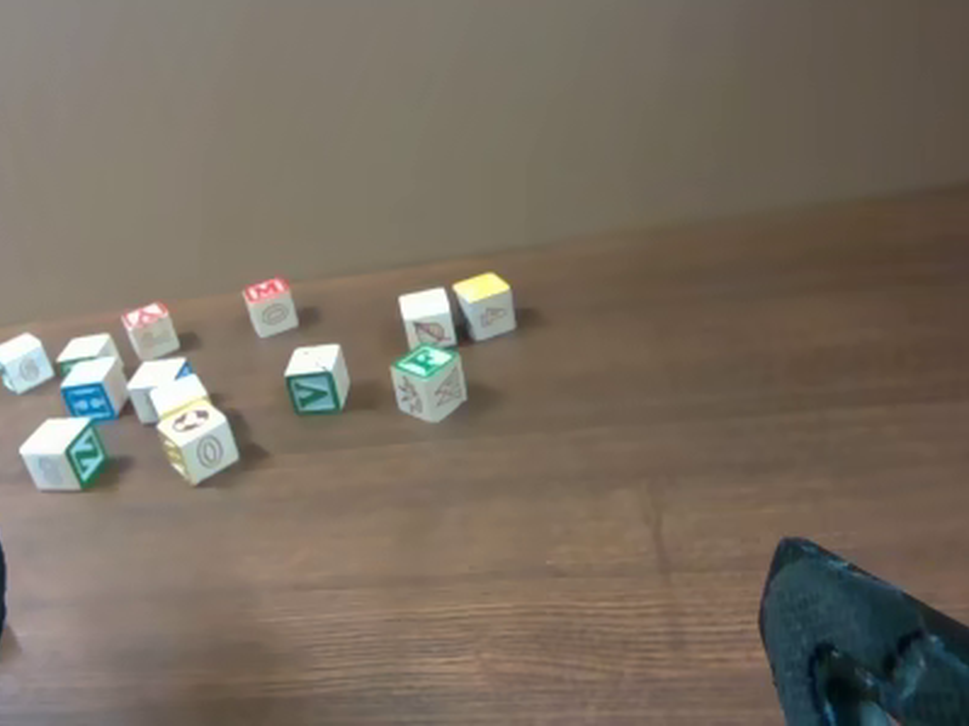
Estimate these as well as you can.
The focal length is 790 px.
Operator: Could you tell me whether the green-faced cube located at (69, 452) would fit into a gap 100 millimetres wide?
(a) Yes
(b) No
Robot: a
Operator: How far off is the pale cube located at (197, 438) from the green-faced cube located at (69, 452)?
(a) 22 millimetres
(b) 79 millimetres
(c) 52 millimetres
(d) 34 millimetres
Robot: b
